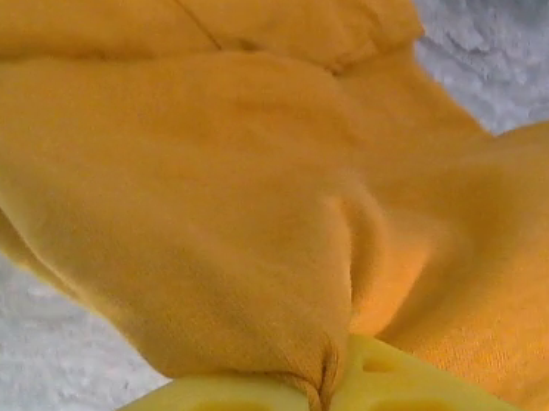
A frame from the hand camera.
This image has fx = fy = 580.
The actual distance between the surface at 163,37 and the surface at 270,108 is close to 52 millimetres.
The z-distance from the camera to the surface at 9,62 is 196 millimetres.
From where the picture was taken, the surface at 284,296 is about 85 millimetres away.
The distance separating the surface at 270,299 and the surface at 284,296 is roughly 2 millimetres.
